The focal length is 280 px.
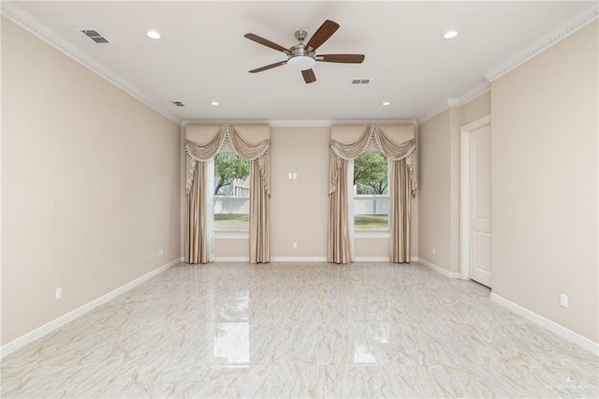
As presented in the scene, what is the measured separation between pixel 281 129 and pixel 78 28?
346 cm

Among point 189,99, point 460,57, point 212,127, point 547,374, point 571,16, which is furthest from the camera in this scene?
point 212,127

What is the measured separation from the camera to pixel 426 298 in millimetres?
3527

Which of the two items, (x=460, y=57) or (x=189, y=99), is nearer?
(x=460, y=57)

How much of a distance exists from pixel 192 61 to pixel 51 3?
47.1 inches

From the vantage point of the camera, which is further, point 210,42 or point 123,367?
point 210,42

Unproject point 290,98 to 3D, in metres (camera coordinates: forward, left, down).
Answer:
(4.33, 0.14, -1.54)

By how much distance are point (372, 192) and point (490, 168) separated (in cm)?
225

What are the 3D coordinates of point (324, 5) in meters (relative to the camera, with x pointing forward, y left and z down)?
(2.24, -0.20, -1.54)

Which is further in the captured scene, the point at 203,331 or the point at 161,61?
the point at 161,61

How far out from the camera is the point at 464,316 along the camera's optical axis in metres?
2.99

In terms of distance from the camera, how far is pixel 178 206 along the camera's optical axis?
5.45m

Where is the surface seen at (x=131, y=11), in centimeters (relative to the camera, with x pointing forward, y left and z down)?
(232, 138, -154)

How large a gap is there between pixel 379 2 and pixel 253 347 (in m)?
2.97

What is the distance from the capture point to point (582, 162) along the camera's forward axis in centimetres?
234

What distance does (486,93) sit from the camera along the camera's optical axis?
377cm

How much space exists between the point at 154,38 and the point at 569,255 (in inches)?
167

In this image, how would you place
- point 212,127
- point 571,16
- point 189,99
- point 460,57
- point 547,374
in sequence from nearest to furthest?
point 547,374 → point 571,16 → point 460,57 → point 189,99 → point 212,127

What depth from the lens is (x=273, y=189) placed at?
5.57 meters

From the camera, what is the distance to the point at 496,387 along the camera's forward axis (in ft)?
6.14

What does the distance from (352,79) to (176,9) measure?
6.99 feet

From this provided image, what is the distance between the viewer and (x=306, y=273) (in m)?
4.76

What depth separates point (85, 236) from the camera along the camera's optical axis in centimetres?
307
